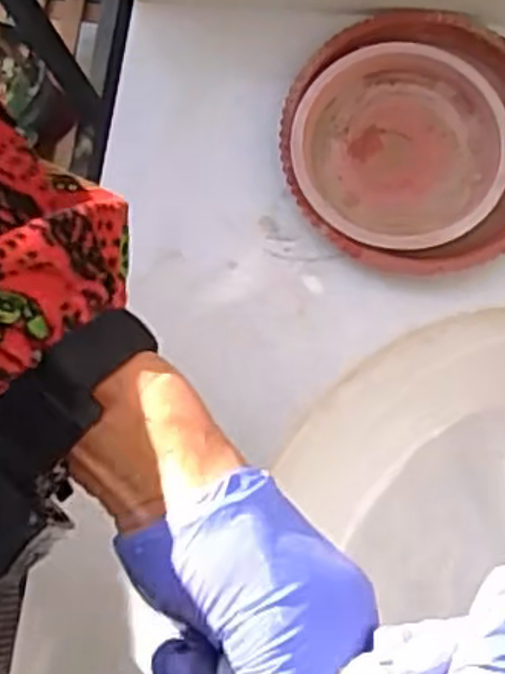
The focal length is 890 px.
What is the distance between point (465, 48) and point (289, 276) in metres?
0.187

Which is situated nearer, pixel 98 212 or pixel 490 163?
pixel 98 212

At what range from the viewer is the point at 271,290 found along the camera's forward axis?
547 millimetres

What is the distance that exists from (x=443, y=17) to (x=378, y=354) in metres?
0.222

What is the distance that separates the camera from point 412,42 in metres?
0.543

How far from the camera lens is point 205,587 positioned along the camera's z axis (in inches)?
12.63

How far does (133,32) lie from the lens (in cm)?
58.9

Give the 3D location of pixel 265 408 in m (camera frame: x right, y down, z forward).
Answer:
(0.009, 0.039, 0.534)

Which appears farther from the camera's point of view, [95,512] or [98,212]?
[95,512]

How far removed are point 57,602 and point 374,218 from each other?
0.907ft

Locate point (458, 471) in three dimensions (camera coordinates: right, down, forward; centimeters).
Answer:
(14.9, 9.4, 64.9)

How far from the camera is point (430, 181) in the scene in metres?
0.539

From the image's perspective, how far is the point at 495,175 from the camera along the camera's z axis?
1.755 feet

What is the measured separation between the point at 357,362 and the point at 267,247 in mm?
90

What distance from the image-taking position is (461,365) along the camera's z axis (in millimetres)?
611

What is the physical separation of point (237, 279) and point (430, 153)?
14.4 cm

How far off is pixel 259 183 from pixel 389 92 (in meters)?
0.106

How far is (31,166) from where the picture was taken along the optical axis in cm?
35.9

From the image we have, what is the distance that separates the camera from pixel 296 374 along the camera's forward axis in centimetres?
53.3

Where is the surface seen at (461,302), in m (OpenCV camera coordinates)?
(0.126, -0.021, 0.528)
